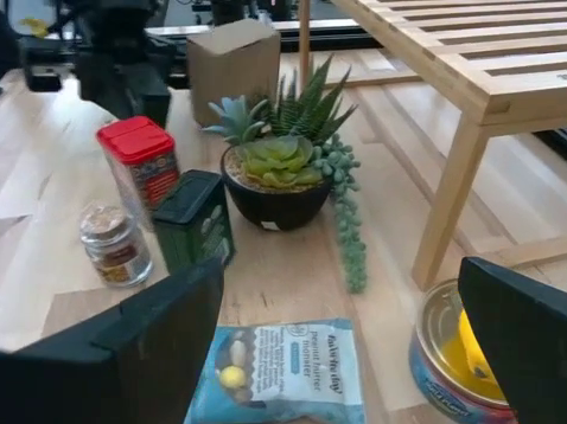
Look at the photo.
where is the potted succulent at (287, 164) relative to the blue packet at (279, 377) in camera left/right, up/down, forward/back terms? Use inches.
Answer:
0.0 inches to the right, then 5.5 inches up, then 2.9 inches forward
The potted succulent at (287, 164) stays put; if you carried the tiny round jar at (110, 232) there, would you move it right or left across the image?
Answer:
Right
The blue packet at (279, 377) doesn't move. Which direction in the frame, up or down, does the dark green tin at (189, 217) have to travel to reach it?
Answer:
Down
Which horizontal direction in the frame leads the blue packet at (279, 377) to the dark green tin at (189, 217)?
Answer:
Left
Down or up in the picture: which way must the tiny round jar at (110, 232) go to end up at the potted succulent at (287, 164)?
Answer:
Up
